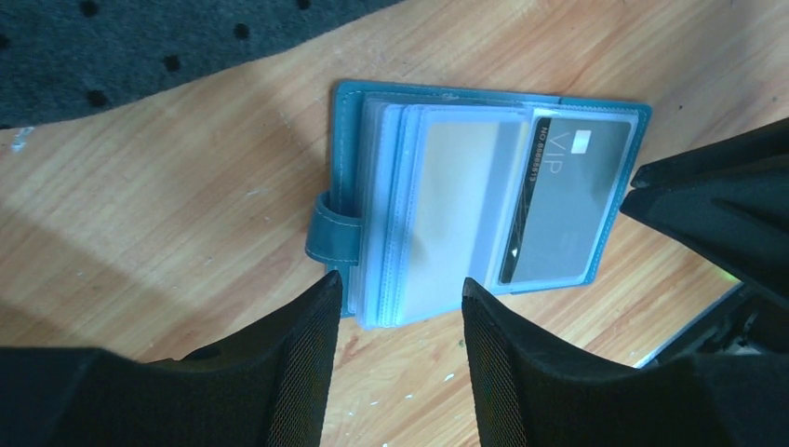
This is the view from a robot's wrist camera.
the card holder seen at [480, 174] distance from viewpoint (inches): 6.5
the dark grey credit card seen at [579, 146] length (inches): 3.3
